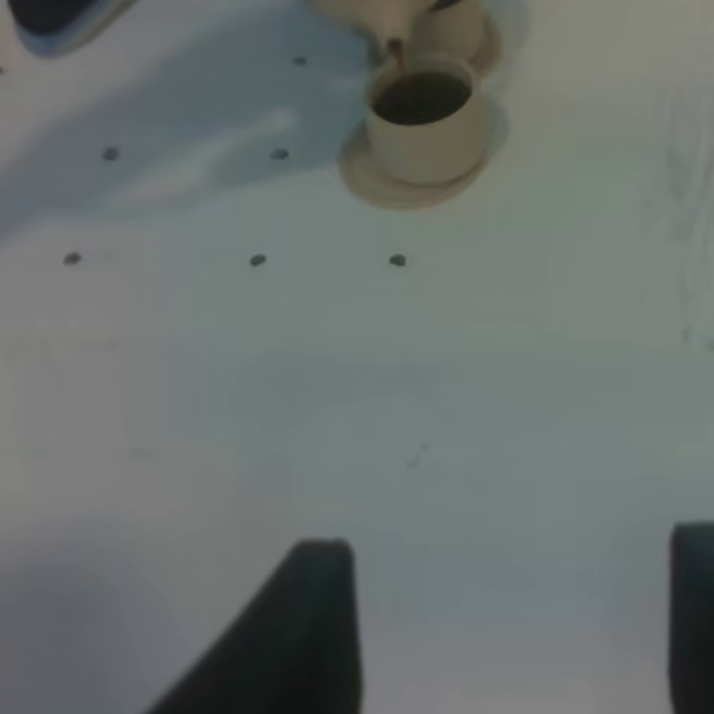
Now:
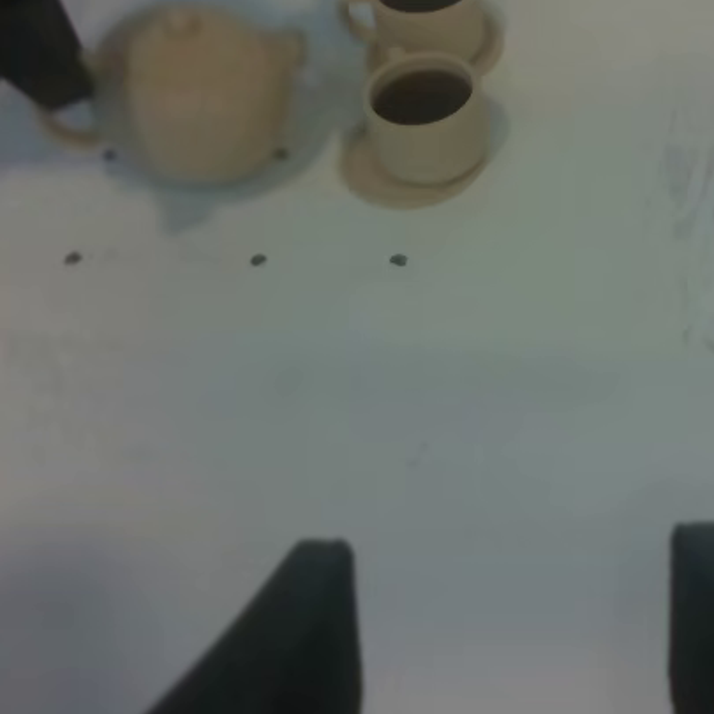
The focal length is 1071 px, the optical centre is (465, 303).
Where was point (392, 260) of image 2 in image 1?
[391, 260]
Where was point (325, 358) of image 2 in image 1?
[324, 359]
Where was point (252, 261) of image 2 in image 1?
[252, 262]
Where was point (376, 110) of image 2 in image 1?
[376, 110]
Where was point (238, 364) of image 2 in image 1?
[237, 364]
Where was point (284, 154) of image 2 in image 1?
[284, 153]
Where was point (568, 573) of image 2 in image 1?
[567, 575]
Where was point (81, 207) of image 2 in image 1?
[81, 206]
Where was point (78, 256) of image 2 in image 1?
[77, 256]
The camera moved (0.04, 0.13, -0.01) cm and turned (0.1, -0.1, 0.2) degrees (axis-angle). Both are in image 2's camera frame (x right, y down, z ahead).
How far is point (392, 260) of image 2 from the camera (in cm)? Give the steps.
In image 1: (391, 260)
Lens distortion: small
Corrected for the turn = (391, 260) rotated by (-0.1, 0.1, -0.2) degrees = (393, 262)
Parallax in y = 262 - 260 = 2 px, too small to triangulate
Depth ~ 47.0 cm
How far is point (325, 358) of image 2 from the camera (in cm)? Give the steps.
In image 1: (324, 359)
Lens distortion: small
Corrected for the turn = (324, 359) rotated by (-0.1, 0.1, -0.2) degrees = (326, 361)
Parallax in y = 361 - 358 = 3 px, too small to triangulate
Depth ~ 43.8 cm
